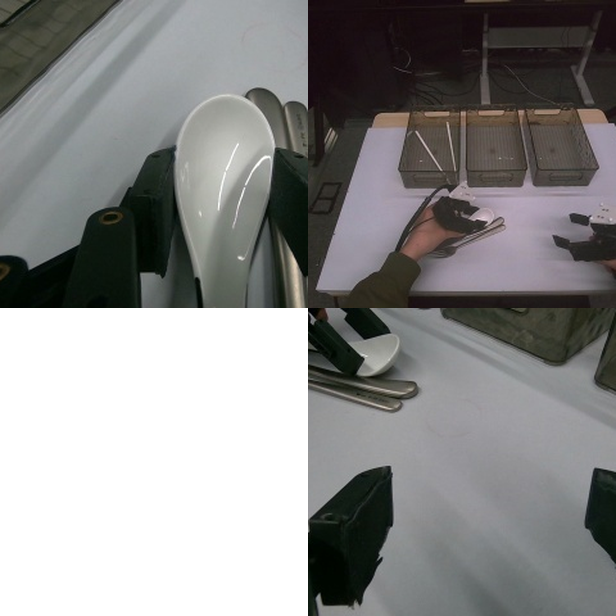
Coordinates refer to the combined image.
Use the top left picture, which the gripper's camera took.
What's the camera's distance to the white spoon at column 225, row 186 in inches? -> 3.6
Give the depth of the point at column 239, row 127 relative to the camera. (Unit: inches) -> 3.8
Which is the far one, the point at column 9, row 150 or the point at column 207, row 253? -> point at column 9, row 150
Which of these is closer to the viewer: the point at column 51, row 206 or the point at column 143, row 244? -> point at column 143, row 244
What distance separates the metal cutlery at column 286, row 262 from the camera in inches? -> 3.7
